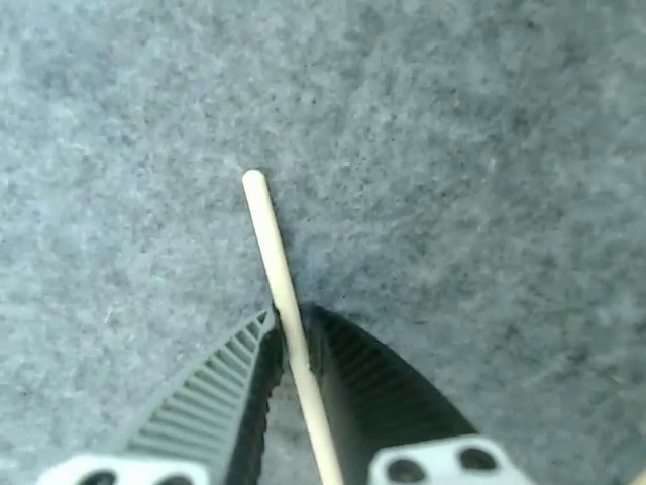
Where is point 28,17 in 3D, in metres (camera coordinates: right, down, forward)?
(-0.067, -0.052, 0.104)

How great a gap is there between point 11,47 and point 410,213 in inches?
4.03

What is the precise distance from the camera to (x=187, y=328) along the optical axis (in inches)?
4.76

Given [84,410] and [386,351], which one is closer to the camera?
[386,351]

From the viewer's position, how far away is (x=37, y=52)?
106mm

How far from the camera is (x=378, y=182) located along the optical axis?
113 millimetres

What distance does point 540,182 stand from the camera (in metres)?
0.114

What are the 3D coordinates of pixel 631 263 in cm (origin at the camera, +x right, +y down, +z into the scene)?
(8.1, 0.5, 11.9)

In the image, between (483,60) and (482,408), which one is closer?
(483,60)

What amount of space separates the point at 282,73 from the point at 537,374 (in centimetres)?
10.4

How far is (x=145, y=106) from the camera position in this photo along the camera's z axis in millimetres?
108

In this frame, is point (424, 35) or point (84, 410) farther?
point (84, 410)

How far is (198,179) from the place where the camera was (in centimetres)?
11.2

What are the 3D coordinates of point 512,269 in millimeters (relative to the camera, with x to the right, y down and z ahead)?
(50, 7, 119)

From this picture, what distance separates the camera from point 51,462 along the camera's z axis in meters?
0.130

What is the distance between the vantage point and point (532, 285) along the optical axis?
4.71 inches

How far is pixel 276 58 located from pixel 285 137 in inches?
0.71

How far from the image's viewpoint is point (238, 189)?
4.45 inches

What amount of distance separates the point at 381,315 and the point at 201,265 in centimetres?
4.9

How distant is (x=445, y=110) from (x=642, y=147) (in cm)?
5.0

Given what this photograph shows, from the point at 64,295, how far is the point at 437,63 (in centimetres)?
11.0
